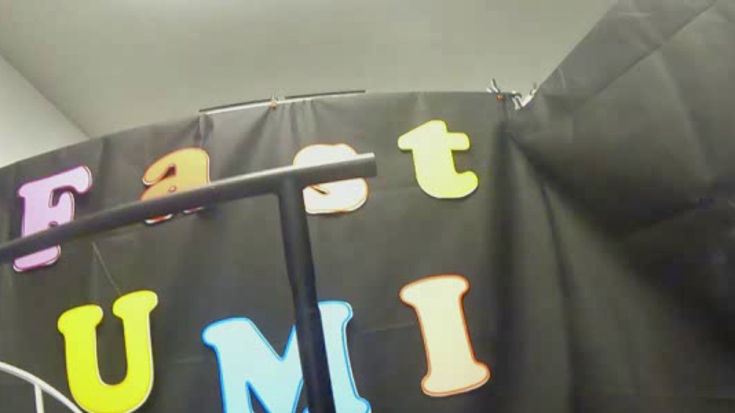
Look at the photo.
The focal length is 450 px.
> Depth reading at the spot at (596, 132)? Answer in mm.
829mm
> Find the distance between the spot at (79, 79) and the spot at (728, 309). Answer in mm.
2984mm
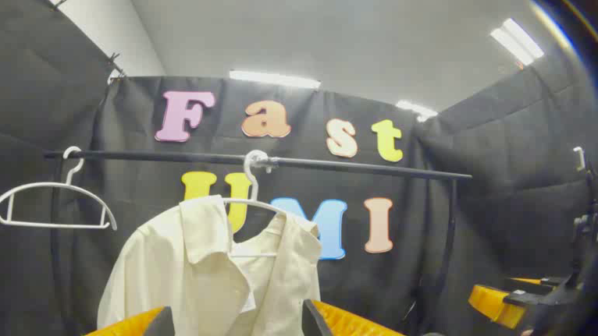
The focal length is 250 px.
> Depth reading at the rail at (361, 167)? Answer in mm.
468mm
> Find the distance between the rail at (361, 167) and the cream shirt at (212, 305). Answer in mm.
375mm
